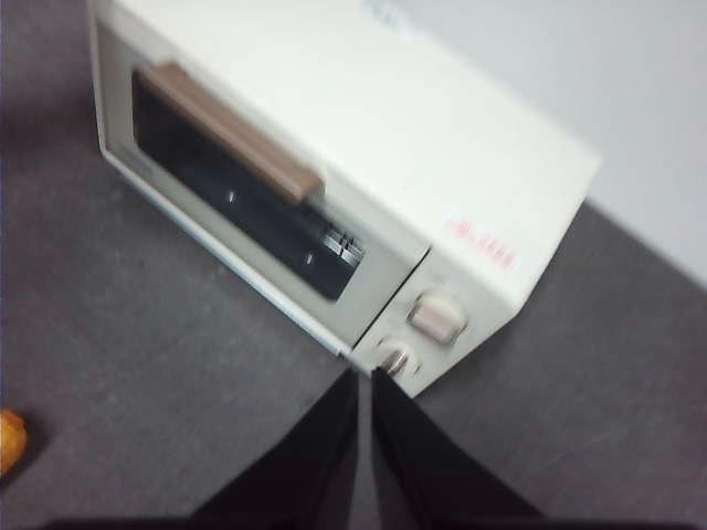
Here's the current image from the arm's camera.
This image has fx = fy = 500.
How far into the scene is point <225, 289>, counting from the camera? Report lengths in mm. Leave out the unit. 463
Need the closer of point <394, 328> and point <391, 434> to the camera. point <391, 434>
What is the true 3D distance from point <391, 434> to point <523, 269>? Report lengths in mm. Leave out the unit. 240
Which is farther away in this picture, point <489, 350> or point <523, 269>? point <489, 350>
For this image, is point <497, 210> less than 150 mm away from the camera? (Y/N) N.
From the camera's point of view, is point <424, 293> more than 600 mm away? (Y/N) N.
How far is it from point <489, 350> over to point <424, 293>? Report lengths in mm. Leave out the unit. 232
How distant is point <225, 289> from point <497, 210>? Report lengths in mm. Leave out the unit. 260
